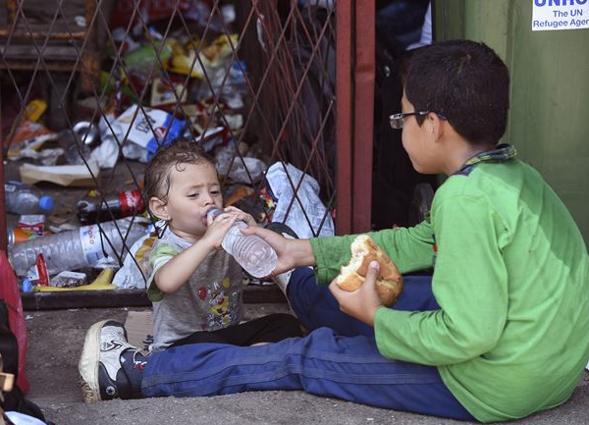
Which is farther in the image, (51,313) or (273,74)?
(273,74)

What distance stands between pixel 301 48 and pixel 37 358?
6.01 feet

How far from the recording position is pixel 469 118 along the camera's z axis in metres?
2.38

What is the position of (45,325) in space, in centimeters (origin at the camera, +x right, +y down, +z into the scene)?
(-95, 43, 358)

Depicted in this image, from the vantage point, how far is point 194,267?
278cm

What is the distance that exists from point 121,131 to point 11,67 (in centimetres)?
96

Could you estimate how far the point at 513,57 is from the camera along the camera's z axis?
10.8 ft

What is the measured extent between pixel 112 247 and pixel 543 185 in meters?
2.06

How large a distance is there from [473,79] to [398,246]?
78 centimetres

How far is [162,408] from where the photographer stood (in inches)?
104

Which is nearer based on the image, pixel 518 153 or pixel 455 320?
pixel 455 320

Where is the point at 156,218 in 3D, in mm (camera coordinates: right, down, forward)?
(-493, 21, 3363)

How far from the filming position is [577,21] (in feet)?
10.7

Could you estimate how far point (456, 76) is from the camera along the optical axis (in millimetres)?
2362

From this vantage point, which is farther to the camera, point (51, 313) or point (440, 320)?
point (51, 313)

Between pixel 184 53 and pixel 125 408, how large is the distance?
13.0 feet

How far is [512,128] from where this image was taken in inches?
132

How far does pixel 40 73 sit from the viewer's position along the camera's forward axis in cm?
621

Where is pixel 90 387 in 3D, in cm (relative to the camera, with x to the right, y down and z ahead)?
(-62, 53, 287)

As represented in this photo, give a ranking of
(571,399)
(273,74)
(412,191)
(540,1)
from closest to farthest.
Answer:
1. (571,399)
2. (540,1)
3. (412,191)
4. (273,74)

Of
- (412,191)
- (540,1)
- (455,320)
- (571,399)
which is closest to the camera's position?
(455,320)

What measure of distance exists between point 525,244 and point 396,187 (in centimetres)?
182

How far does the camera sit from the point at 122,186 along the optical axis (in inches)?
207
